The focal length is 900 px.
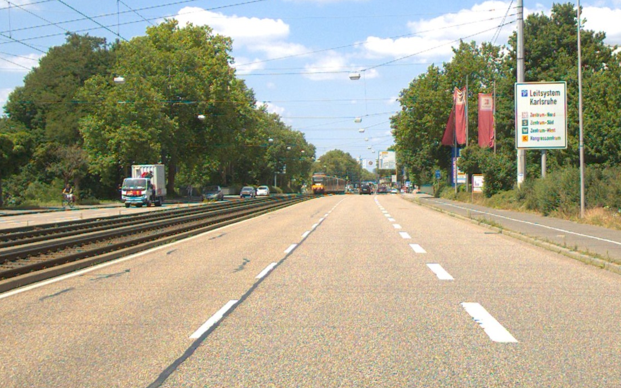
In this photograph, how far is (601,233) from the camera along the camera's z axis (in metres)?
23.4

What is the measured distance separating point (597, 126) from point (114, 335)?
44625mm

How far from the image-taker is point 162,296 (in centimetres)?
1214

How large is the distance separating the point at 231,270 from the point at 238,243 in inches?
270

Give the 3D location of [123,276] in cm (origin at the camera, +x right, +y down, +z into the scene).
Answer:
(-295, 125, 1457)

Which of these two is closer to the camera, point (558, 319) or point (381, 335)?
point (381, 335)

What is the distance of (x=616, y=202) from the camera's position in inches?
1143

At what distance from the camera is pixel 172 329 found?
9.25 m

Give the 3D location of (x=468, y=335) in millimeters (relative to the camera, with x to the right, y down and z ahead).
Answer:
(1567, 1349, 8878)

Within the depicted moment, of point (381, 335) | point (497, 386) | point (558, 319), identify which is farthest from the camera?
point (558, 319)

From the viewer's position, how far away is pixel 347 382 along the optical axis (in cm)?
682

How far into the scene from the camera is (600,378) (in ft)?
22.4

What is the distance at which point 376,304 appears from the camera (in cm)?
1119

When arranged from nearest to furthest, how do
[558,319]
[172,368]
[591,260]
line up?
[172,368] < [558,319] < [591,260]

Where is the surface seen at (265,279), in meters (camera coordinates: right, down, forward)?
(-0.68, 1.27, 14.06)

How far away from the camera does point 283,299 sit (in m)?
11.8

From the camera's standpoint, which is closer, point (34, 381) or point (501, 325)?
point (34, 381)

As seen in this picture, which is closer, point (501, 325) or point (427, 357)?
point (427, 357)

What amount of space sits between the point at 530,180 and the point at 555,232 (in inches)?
850

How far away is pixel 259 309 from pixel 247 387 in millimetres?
3964

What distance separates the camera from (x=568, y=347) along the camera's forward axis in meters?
8.20

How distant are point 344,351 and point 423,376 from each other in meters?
1.27

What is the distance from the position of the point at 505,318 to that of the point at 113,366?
4.53 m
